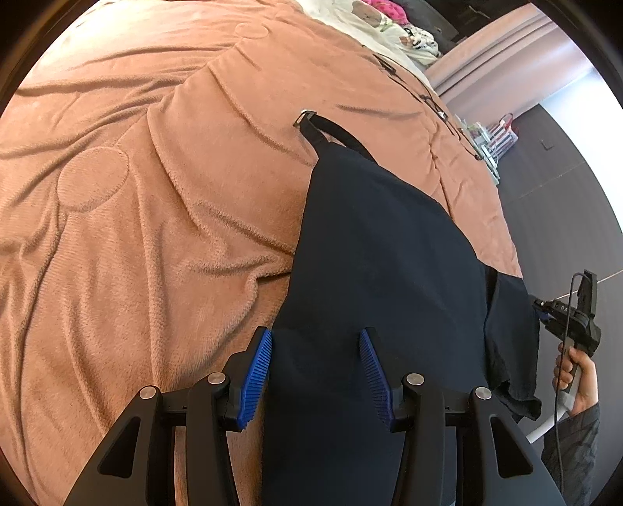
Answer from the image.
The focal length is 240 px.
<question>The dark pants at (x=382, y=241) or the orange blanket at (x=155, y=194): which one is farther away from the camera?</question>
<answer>the dark pants</answer>
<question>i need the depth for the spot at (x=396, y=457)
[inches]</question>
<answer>4.3 in</answer>
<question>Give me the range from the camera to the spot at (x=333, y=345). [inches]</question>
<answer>4.7 in</answer>
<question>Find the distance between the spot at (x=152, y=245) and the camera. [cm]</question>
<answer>9.8 cm</answer>
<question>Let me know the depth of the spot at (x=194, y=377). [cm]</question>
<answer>9.1 cm</answer>
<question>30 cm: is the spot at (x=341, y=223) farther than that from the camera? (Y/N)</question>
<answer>N</answer>
